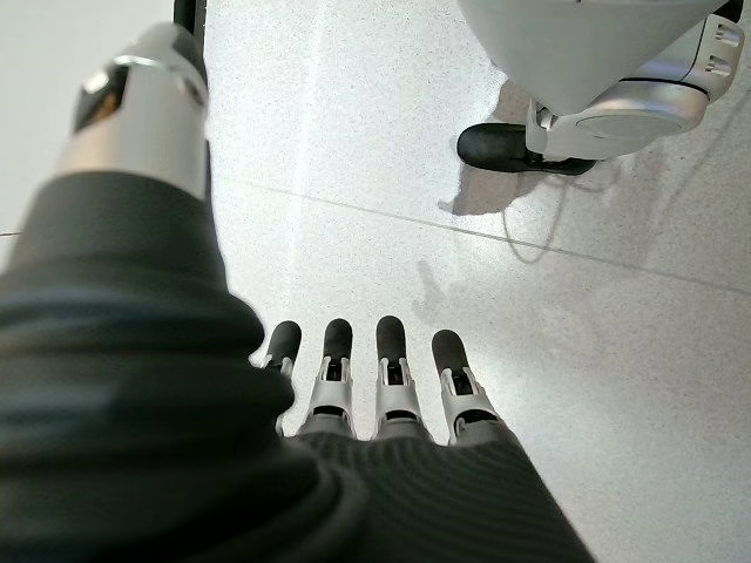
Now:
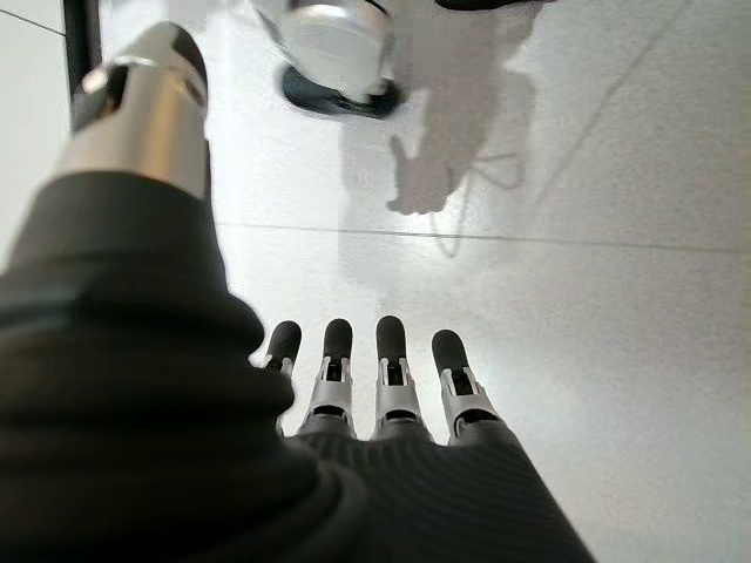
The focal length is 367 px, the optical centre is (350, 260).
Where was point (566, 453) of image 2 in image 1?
[585, 479]
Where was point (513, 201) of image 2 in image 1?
[582, 215]
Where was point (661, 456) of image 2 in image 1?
[687, 506]
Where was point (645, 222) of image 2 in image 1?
[726, 262]
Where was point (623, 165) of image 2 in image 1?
[713, 198]
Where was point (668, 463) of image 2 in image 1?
[693, 514]
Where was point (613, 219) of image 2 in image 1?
[690, 253]
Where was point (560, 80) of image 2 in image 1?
hidden
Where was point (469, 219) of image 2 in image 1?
[531, 227]
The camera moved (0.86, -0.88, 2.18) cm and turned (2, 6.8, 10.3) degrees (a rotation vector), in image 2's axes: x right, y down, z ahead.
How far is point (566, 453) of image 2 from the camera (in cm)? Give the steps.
Same point in image 1: (585, 479)
Lens distortion: too large to triangulate
Depth by eye ≈ 66.6 cm
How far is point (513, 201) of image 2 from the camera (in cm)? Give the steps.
Same point in image 1: (582, 215)
Lens distortion: small
With the camera's turn undone = (582, 215) rotated by (-2, -6.8, -10.3) degrees = (515, 196)
Disparity in y = 196 − 201 = -5 px, too small to triangulate
Depth by eye ≈ 60.2 cm
